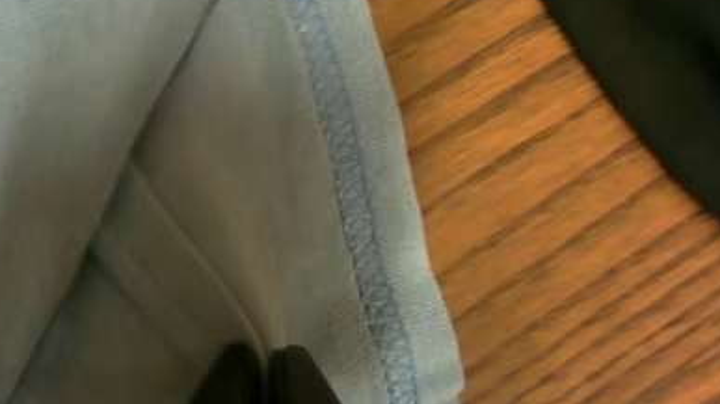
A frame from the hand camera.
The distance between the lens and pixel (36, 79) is 0.087 meters.
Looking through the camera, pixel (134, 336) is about 0.100 meters away.
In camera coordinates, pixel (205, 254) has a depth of 0.101 meters.
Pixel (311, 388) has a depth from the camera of 0.077 meters.
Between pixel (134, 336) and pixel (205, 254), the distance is 0.019 meters.
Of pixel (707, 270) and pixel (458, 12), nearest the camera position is pixel (458, 12).
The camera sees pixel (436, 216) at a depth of 0.114 meters.
